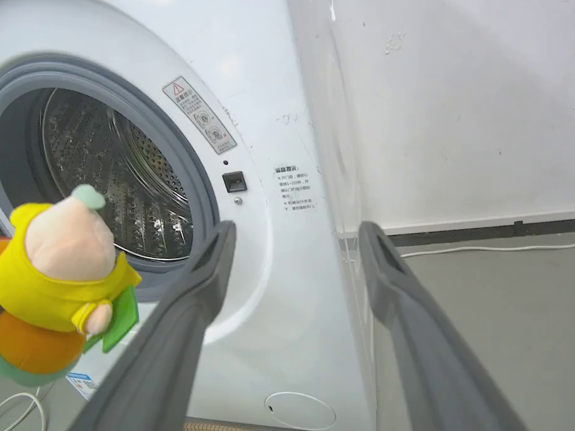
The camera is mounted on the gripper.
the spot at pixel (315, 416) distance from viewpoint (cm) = 49
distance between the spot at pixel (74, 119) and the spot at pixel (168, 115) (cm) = 23
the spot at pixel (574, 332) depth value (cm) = 57
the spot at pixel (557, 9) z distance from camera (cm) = 57
